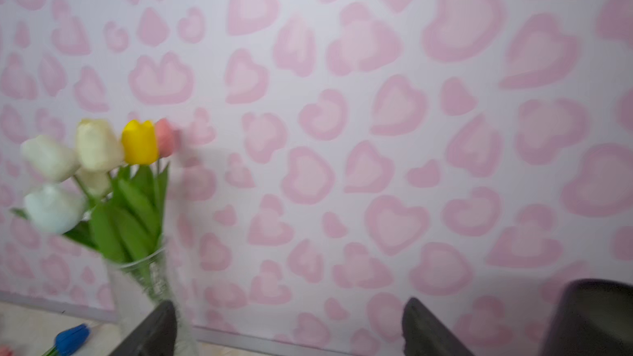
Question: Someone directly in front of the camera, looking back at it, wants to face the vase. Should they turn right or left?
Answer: right

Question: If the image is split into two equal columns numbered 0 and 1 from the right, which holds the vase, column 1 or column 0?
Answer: column 1

